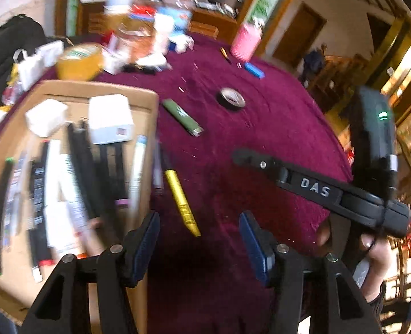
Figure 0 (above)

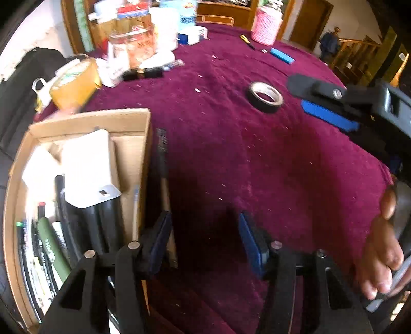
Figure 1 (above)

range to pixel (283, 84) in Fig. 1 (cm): 26
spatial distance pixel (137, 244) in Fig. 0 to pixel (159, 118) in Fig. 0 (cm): 22
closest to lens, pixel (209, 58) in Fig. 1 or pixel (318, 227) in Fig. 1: pixel (318, 227) in Fig. 1
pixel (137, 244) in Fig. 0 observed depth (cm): 8
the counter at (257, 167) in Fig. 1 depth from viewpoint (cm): 17
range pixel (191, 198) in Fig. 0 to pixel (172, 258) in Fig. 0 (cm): 7
